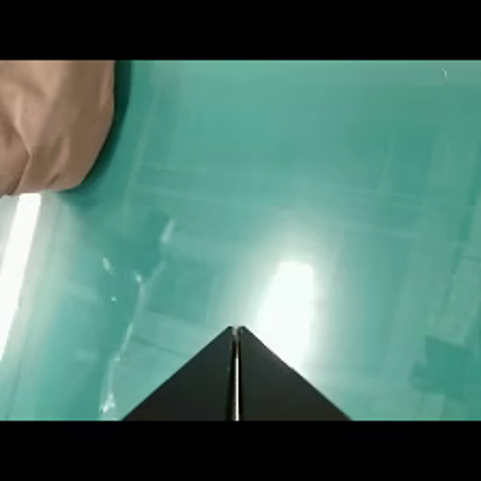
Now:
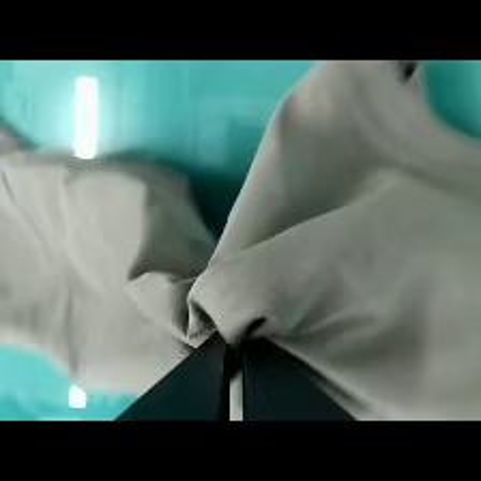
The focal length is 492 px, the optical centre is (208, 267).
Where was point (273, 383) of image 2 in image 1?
on the gripper
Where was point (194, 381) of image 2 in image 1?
on the gripper
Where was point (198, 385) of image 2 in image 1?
on the gripper
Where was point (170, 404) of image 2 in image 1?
on the gripper
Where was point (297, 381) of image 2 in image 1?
on the gripper
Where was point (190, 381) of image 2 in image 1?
on the gripper
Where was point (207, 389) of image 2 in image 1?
on the gripper
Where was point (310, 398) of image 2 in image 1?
on the gripper
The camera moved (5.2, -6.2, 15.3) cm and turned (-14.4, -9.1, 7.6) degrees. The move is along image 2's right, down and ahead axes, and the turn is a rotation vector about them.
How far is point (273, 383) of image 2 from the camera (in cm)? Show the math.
Match in image 1: it moves with the camera, so can't triangulate
Estimated depth ~ 12.0 cm
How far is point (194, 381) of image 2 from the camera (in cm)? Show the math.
Match in image 1: it moves with the camera, so can't triangulate
Estimated depth ~ 12.1 cm
